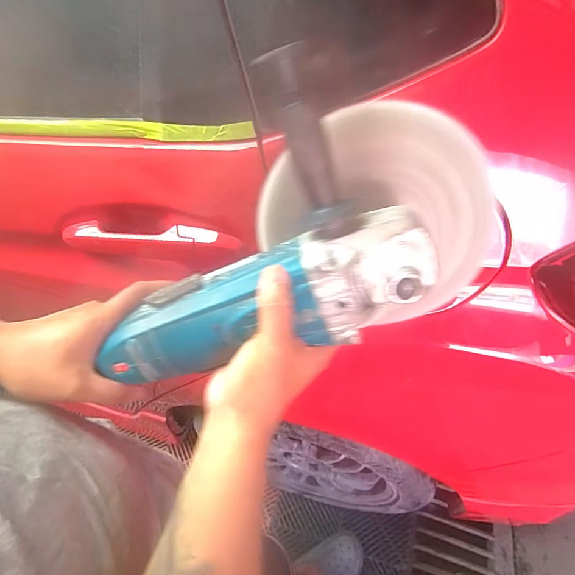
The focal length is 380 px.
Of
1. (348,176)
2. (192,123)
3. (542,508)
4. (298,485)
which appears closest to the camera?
(348,176)

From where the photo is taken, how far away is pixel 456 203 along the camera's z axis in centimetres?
37.7

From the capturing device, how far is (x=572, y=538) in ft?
3.63

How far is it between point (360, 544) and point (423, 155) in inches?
44.17

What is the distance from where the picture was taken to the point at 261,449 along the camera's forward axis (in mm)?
282

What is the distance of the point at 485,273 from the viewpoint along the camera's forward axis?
411 millimetres

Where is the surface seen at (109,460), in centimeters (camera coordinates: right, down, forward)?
(-15.4, 15.0, 32.9)

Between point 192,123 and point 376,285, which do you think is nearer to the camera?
point 376,285

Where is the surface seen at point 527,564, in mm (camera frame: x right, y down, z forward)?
(685, 791, 1082)

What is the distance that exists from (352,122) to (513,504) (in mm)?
789

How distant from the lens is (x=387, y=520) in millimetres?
1128

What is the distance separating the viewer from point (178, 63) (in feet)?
1.29

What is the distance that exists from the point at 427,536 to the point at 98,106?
133.6cm

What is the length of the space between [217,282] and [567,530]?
4.569 ft

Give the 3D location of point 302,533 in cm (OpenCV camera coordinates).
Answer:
(4.4, 72.3, 111.6)

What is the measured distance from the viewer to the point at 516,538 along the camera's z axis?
3.675 ft

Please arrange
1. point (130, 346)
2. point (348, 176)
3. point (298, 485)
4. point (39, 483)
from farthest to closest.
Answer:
point (298, 485) → point (348, 176) → point (130, 346) → point (39, 483)

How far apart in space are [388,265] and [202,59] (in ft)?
0.93

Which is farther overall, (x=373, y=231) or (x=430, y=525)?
(x=430, y=525)

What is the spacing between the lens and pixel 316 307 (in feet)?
0.95

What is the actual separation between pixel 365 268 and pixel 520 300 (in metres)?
0.21

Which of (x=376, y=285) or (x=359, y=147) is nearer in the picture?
(x=376, y=285)

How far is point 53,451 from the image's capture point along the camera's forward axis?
0.29 metres
